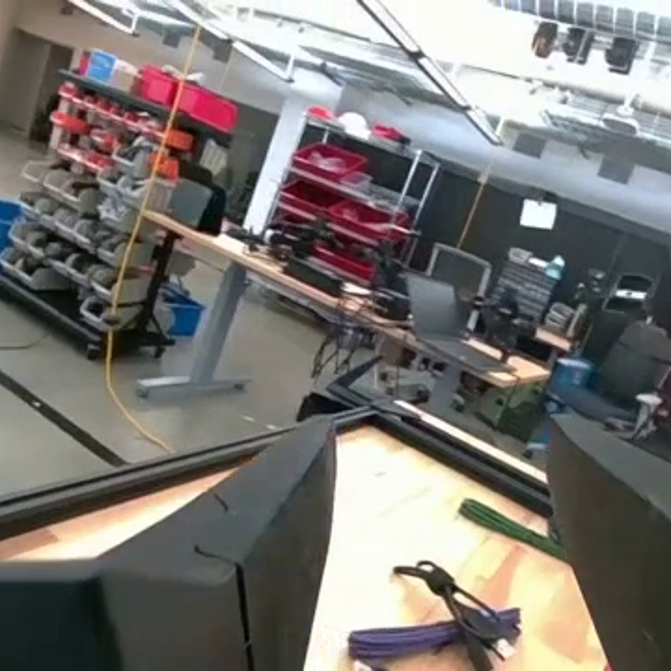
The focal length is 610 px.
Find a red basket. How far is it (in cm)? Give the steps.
Location: (314, 151)
Edges: (297, 151), (357, 171)
Span in the image = sqrt((357 - 297)^2 + (171 - 151)^2) = 63 px
Actual span: about 58.4 cm
Depth = focal length * actual span / span in the image = 610 * 58.4 / 63 = 565.5 cm
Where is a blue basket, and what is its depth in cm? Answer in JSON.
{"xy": [189, 310], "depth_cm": 359.6}
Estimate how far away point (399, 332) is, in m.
2.210
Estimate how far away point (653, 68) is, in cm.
428.0
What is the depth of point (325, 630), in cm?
40.7
